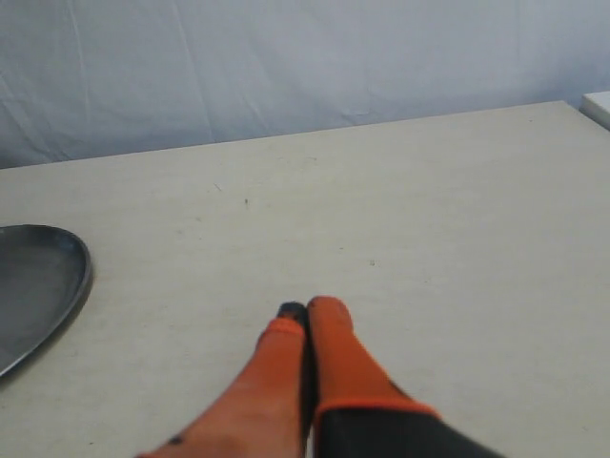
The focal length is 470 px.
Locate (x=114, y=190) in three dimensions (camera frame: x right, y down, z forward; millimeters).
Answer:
(-204, -20, 509)

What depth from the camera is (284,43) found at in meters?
0.536

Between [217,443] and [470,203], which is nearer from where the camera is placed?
[217,443]

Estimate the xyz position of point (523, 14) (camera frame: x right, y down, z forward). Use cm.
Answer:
(24.7, -21.8, 53.4)

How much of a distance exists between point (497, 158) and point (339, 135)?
0.178 m

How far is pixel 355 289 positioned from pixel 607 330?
0.527ft

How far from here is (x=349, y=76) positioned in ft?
1.859

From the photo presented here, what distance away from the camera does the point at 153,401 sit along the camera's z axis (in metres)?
0.289

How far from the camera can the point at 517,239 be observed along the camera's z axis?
37.3 centimetres

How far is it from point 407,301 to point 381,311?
0.021 meters

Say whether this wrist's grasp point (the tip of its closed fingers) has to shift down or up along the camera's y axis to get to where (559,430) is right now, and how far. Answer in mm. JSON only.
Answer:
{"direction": "down", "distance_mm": 82}

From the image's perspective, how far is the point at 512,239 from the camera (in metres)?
0.375

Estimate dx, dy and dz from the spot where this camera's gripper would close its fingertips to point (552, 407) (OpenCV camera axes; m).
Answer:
(0.134, 0.075, 0.139)

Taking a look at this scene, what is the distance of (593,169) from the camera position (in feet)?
1.459

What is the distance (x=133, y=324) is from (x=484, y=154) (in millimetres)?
371

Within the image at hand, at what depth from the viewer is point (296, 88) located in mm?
571

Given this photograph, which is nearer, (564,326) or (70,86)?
(564,326)

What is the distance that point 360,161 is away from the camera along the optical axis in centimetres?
50.3

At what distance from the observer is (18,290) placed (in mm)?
385

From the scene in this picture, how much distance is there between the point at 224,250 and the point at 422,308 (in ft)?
0.563

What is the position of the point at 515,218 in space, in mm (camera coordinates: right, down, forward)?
(177, 7, 396)

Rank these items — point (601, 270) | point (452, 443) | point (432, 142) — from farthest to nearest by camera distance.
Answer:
point (432, 142), point (601, 270), point (452, 443)

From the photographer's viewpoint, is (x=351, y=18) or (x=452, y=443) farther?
(x=351, y=18)

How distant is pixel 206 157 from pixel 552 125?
0.391 m

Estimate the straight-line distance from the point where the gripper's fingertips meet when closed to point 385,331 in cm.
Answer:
20.5

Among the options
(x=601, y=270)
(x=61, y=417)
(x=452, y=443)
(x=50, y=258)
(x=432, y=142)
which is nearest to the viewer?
(x=452, y=443)

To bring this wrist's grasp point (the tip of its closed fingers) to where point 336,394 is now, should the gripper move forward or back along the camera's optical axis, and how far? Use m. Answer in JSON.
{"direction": "back", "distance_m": 0.045}
